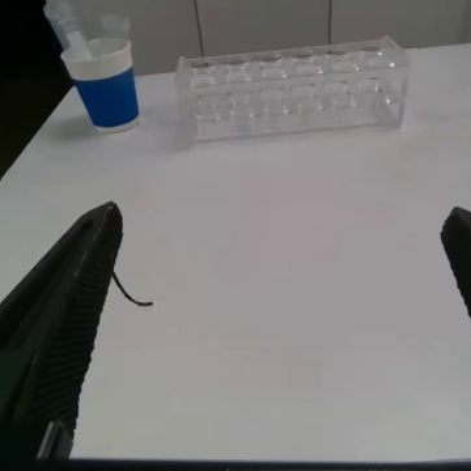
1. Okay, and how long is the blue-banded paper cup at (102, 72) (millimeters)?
99 mm.
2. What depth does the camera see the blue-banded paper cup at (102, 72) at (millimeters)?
459 mm.
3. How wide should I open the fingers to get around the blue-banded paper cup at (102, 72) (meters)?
0.063 m.
